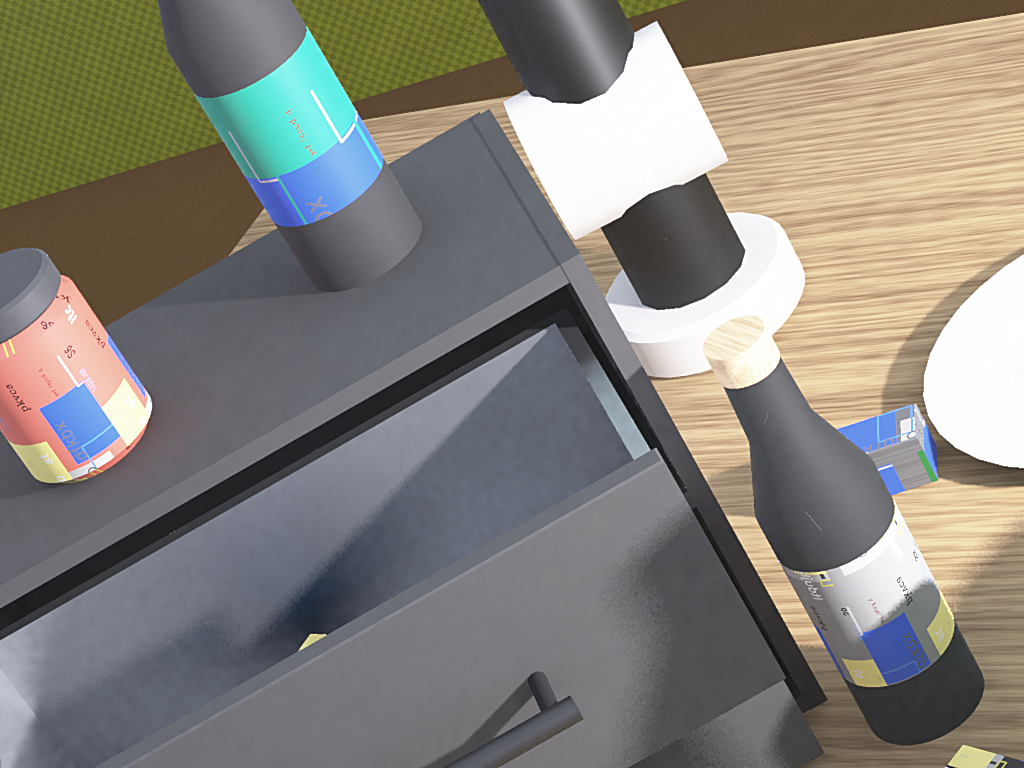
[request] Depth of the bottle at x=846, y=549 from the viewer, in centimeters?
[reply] 129cm.
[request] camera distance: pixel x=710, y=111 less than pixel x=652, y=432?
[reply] No.
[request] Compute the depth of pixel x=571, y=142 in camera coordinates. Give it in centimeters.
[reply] 162cm.
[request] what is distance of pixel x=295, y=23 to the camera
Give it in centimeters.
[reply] 129cm.
